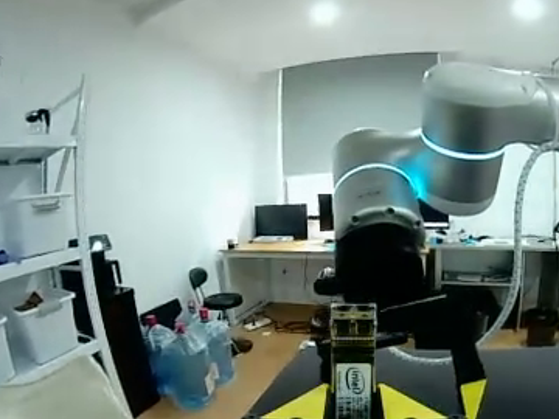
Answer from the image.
(1) At what distance from the camera does the point at (239, 22) appear?
A. 55 cm
B. 112 cm
C. 228 cm
Solution: C
(2) At what distance from the camera does the point at (184, 146) appear?
A. 263 cm
B. 143 cm
Solution: A
(3) At what distance from the camera does the point at (135, 228) appear?
A. 336 cm
B. 218 cm
C. 799 cm
D. 518 cm
Solution: B
